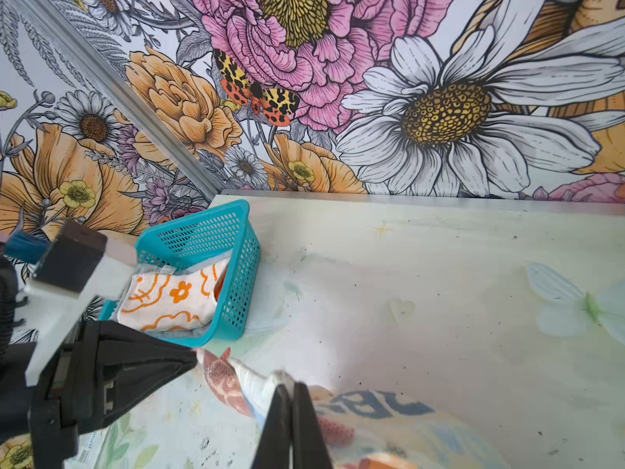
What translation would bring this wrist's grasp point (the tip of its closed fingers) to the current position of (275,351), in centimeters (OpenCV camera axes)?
(-5.3, 12.6, 32.9)

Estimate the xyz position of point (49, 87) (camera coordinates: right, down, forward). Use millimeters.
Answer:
(-520, -272, 489)

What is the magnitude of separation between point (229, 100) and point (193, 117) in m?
0.143

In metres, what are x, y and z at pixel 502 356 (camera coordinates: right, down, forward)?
(0.210, 0.128, 0.305)

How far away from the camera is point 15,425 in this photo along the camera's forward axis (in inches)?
5.58

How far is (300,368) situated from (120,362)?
26.3cm

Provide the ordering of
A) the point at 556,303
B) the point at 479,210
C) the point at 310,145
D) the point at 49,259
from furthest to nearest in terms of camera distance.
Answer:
the point at 310,145 → the point at 479,210 → the point at 556,303 → the point at 49,259

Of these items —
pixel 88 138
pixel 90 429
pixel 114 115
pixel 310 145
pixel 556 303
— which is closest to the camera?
pixel 90 429

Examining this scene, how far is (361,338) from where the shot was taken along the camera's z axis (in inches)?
14.83

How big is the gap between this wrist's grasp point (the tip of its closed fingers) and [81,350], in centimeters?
17.6

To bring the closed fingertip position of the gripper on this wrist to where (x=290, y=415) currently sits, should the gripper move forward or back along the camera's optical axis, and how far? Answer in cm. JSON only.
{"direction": "back", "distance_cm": 1.8}

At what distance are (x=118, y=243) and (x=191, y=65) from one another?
418 millimetres

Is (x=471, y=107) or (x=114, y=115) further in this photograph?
(x=114, y=115)

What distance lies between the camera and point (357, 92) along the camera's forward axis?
380mm

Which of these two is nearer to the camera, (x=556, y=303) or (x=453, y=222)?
(x=556, y=303)

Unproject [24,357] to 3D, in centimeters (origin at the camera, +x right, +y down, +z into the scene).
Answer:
(-19.5, 7.7, 15.7)

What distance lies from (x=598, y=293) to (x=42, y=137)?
0.891 meters

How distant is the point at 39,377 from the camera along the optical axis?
0.483ft

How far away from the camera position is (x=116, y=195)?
60.1 centimetres

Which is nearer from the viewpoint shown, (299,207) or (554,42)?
(554,42)

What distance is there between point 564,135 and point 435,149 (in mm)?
130

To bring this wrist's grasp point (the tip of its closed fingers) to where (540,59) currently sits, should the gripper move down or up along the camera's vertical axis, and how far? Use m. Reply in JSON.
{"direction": "up", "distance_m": 0.210}

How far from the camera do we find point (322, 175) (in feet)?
1.838

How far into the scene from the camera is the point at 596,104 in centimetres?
29.0

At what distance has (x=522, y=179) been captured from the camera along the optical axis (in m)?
0.386

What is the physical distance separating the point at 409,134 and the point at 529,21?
0.155m

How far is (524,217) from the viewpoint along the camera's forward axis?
14.78 inches
